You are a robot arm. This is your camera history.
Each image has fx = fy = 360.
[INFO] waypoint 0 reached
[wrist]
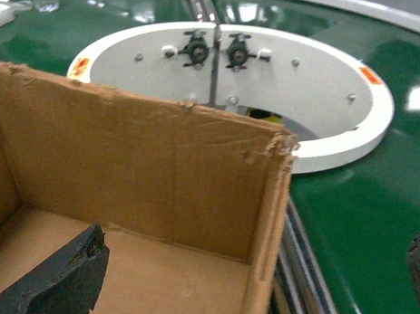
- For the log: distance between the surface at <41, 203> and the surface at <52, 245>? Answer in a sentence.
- The Euclidean distance from the surface at <41, 203> to the surface at <52, 245> measures 60 millimeters.
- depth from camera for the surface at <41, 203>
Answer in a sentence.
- The surface at <41, 203> sits 454 millimeters from the camera.
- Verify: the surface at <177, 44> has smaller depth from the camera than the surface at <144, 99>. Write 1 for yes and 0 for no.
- 0
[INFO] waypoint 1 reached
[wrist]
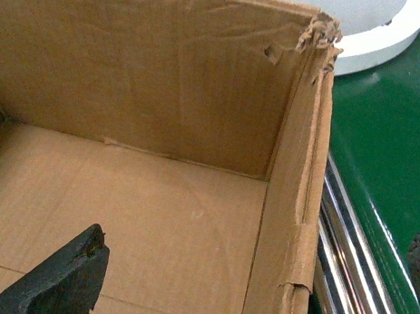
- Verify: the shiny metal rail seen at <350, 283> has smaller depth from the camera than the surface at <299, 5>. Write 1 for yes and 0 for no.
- 0
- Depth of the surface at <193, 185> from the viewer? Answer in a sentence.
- From where the picture was taken, the surface at <193, 185> is about 363 millimeters away.
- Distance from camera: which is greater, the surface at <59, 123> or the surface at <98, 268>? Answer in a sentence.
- Between the surface at <59, 123> and the surface at <98, 268>, the more distant from the lens is the surface at <59, 123>.
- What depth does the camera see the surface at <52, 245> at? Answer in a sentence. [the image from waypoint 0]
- The camera is separated from the surface at <52, 245> by 424 millimeters.
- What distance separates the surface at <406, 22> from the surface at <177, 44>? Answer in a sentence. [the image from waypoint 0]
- A straight line from the surface at <406, 22> to the surface at <177, 44> would be 796 millimeters long.
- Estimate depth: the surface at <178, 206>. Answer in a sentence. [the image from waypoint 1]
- The range from the camera to the surface at <178, 206> is 350 millimeters.
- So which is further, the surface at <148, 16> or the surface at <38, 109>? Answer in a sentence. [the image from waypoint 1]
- Looking at the surface at <148, 16> and the surface at <38, 109>, the one further back is the surface at <38, 109>.
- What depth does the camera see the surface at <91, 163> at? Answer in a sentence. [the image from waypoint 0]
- From where the picture was taken, the surface at <91, 163> is about 387 millimeters away.
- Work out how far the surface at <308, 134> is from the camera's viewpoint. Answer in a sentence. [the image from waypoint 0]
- The surface at <308, 134> appears at a camera distance of 981 millimeters.
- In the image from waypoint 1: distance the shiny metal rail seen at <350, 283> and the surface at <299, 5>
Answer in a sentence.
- Between the shiny metal rail seen at <350, 283> and the surface at <299, 5>, the distance is 239 millimeters.
